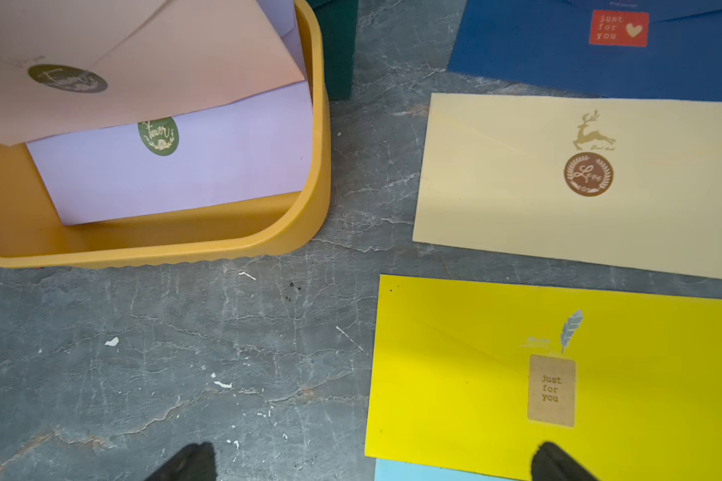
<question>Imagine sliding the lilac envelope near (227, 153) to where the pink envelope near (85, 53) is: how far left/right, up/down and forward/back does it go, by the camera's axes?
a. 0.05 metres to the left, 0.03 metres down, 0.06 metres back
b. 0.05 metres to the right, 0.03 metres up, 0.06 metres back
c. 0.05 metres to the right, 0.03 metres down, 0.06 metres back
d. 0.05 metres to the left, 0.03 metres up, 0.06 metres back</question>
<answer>d</answer>
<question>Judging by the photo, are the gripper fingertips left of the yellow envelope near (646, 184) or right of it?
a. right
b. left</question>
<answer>b</answer>
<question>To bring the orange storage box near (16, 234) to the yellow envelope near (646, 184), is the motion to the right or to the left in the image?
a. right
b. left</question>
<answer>a</answer>
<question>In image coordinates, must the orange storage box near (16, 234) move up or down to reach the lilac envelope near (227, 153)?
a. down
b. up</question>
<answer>b</answer>
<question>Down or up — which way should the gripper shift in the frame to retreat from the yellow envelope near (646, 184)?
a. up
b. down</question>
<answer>b</answer>
